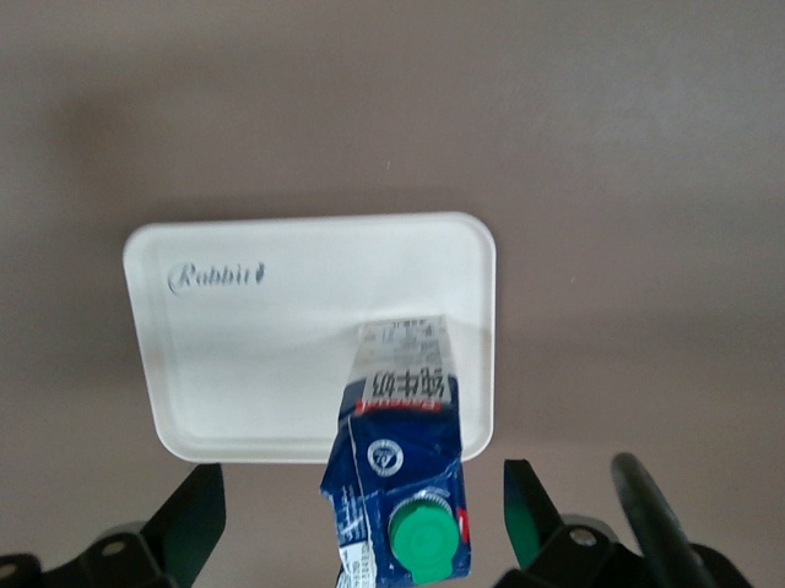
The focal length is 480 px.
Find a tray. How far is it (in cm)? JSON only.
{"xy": [270, 369], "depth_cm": 42.1}
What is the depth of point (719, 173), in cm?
36.0
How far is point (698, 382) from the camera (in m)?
0.41
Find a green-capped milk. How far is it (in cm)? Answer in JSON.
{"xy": [400, 455], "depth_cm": 22.1}
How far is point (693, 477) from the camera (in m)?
0.43
